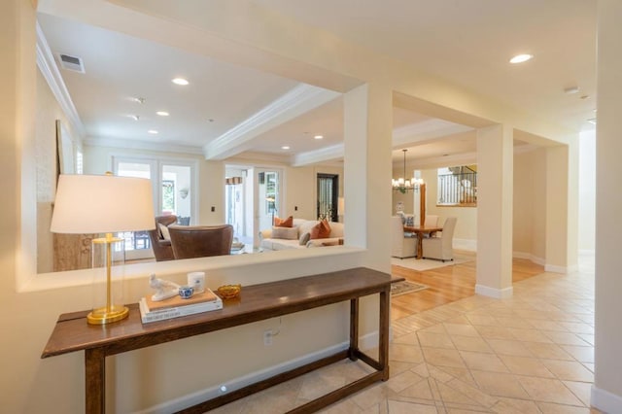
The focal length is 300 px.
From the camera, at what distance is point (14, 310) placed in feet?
4.38

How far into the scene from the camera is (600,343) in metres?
1.79

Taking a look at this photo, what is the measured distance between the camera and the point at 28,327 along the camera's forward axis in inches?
53.9

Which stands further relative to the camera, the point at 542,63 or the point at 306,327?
the point at 542,63

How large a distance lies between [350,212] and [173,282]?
1500mm

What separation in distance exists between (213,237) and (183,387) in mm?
1709

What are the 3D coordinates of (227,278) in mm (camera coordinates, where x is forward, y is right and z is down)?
(1858, -515, 443)

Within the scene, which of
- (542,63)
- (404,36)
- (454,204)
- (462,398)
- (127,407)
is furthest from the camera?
(454,204)

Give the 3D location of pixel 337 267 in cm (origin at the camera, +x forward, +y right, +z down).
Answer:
(234, 21, 47)

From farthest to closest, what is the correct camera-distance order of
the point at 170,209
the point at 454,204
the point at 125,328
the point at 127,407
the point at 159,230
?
the point at 454,204
the point at 170,209
the point at 159,230
the point at 127,407
the point at 125,328

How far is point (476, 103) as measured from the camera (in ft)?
11.1

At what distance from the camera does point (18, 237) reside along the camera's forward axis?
136cm

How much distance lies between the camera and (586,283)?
459 centimetres

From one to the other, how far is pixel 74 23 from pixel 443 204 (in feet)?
29.9

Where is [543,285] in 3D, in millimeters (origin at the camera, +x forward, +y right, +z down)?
(4492, 3490, 1173)

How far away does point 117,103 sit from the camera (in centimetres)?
385

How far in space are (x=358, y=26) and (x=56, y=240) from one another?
355 cm

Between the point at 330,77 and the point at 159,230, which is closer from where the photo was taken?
the point at 330,77

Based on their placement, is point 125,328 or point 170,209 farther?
point 170,209

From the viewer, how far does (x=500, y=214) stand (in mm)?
3730

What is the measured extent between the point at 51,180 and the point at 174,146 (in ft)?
11.7

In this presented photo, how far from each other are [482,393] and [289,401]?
1.27 m

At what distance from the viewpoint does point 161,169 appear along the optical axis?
262 inches
